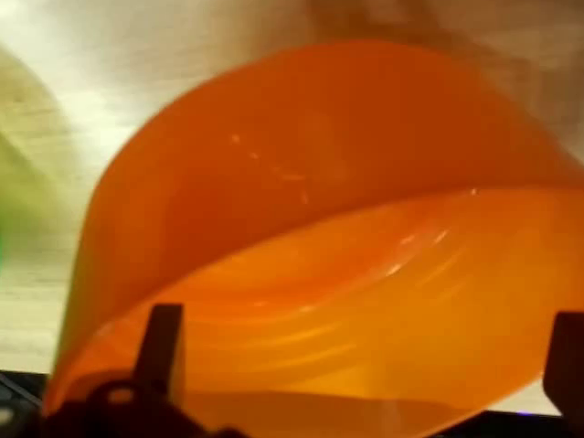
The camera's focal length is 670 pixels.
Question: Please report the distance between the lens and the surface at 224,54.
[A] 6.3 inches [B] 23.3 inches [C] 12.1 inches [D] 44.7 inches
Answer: A

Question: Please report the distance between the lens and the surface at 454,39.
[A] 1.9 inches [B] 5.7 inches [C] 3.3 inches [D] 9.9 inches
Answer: B

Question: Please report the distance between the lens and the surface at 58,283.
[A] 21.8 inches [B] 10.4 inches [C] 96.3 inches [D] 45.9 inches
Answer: B

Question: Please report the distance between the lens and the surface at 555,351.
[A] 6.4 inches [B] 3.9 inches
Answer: A

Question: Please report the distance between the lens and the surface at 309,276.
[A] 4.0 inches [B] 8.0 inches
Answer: B

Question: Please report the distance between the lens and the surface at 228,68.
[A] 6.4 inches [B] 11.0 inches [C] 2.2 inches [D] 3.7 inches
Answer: A

